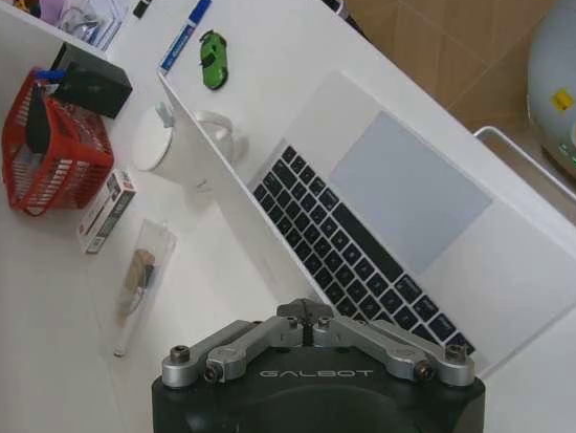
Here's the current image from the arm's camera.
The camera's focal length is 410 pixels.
Q: Along the viewing direction, how far away is the point at (530, 206), in cm? Answer in a sentence.
A: The range from the camera to the point at (530, 206) is 30.3 cm.
Q: Which is nearer in depth, the point at (354, 306) or the point at (261, 286)? Answer in a sentence.
A: Of the point at (354, 306) and the point at (261, 286), the one in front from the camera's view is the point at (354, 306).
Q: Compute the depth of the point at (440, 63) in camera coordinates. (in cm) Answer in a sentence.
A: From where the picture was taken, the point at (440, 63) is about 118.8 cm away.
Q: Which of these is closer to the viewer: the point at (536, 12) or the point at (66, 391)? Answer in a sentence.
A: Looking at the point at (536, 12) and the point at (66, 391), what sits nearer the lens is the point at (66, 391).
Q: distance camera the point at (314, 14)
(in cm) Answer in a sentence.
A: The camera sees the point at (314, 14) at a depth of 48.4 cm.
